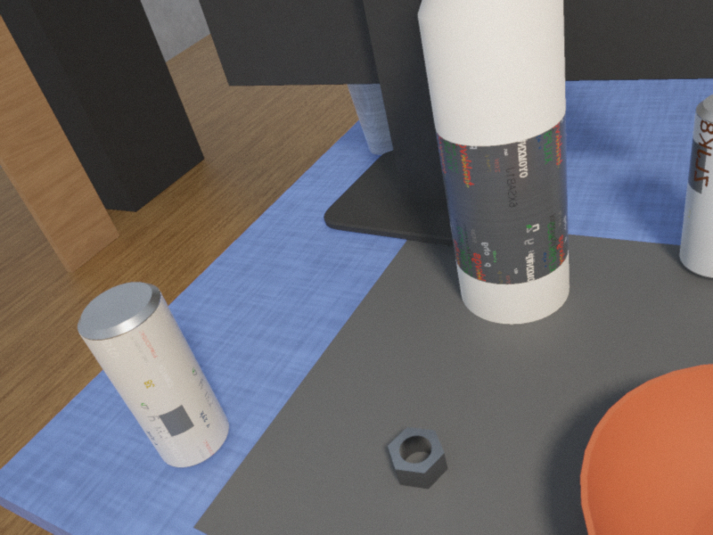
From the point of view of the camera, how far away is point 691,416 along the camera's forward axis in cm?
33.9

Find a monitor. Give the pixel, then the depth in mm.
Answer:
(348, 58), 601 mm

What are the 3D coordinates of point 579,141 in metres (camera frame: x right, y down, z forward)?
(0.254, -0.143, 0.683)

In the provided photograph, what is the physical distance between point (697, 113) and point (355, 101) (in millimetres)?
412

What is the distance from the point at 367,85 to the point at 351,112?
6.943 feet

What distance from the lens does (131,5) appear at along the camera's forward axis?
89.84 inches

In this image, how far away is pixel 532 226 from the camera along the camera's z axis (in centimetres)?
42.0

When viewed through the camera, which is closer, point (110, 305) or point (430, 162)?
point (110, 305)

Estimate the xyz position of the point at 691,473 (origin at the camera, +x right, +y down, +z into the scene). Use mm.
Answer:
(186, 114, 334)

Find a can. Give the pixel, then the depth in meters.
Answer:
(155, 372), 0.375 meters

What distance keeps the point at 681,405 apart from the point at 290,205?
48.1 cm

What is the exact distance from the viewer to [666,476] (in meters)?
0.33

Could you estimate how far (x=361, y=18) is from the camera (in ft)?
1.86

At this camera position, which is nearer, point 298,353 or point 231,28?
point 298,353

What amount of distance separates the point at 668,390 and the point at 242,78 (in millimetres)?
548

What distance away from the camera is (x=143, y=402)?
0.39 m

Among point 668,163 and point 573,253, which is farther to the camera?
point 668,163

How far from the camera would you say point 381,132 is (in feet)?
2.45

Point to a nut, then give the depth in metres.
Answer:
(411, 446), 0.392 metres

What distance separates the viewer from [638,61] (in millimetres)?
467
